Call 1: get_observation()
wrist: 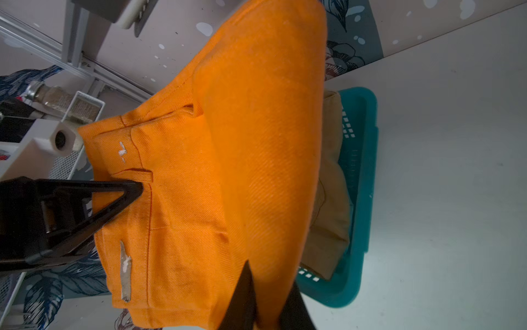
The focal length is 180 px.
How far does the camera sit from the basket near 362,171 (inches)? 9.1
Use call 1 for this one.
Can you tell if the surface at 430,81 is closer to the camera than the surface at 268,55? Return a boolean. false
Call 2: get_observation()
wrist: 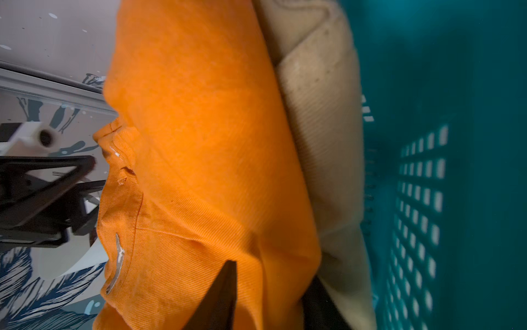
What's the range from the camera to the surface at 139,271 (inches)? 6.2
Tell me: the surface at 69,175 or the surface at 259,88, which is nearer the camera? surface at 259,88
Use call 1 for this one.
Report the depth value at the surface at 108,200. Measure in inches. 7.8
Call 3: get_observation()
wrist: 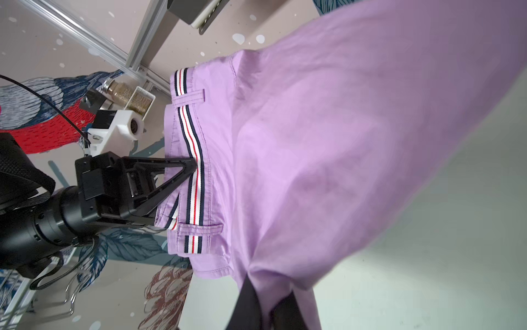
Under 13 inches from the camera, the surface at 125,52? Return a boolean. false
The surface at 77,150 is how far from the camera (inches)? 21.5
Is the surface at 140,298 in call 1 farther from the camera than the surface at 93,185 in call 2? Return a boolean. false
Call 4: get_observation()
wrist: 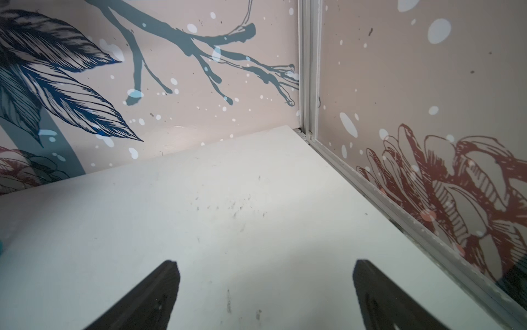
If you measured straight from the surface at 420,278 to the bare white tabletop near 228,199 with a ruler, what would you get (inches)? 10.2
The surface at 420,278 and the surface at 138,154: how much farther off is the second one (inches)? 11.6
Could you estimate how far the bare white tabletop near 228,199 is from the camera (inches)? 12.2
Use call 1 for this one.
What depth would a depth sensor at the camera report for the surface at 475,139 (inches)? 9.9
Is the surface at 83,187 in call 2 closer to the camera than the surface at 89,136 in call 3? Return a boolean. false
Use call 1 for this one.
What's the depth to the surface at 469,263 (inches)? 8.6
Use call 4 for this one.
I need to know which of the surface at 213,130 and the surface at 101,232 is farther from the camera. surface at 213,130
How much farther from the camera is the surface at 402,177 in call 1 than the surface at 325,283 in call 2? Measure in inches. 7.7
